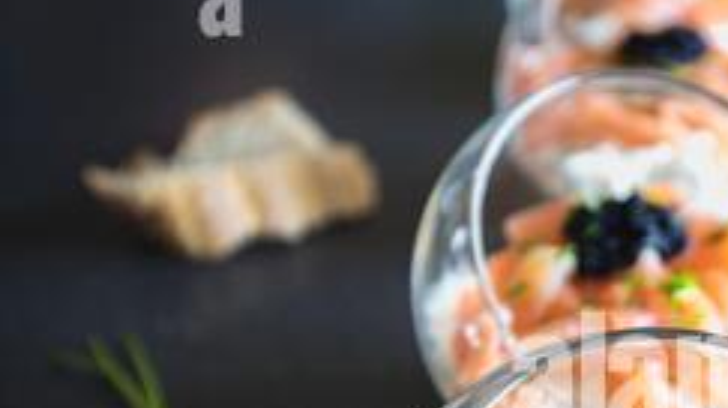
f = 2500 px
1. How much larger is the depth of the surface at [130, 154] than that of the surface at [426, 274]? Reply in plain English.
Along the depth axis, the surface at [130, 154] lies beyond the surface at [426, 274] by 11.2 centimetres.
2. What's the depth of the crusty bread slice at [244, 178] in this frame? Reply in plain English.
From where the picture was taken, the crusty bread slice at [244, 178] is about 53.9 centimetres away.
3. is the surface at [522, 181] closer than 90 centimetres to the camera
Yes
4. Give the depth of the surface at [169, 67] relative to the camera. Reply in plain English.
The z-distance from the camera to the surface at [169, 67] is 60.5 centimetres.
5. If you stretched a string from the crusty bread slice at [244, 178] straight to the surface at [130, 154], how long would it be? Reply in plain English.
The 3D distance between the crusty bread slice at [244, 178] and the surface at [130, 154] comes to 4.7 centimetres.
